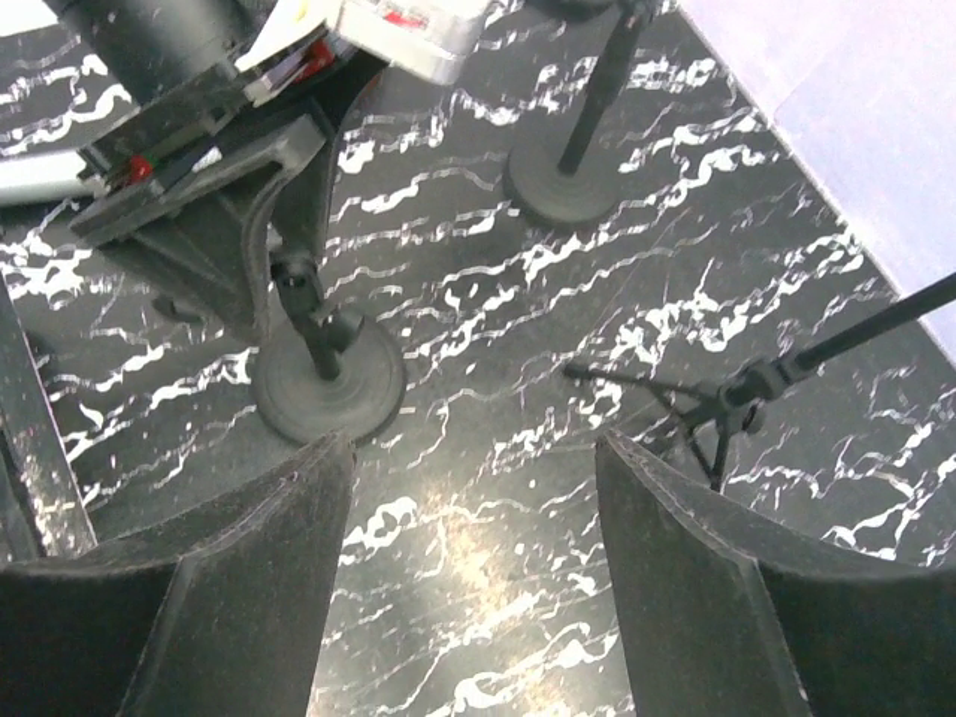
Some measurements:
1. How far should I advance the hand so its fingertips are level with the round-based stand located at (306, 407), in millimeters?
~179mm
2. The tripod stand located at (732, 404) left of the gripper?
no
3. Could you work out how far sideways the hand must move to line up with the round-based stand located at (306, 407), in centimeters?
left by 12.8cm
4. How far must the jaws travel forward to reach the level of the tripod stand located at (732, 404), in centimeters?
~15.7cm
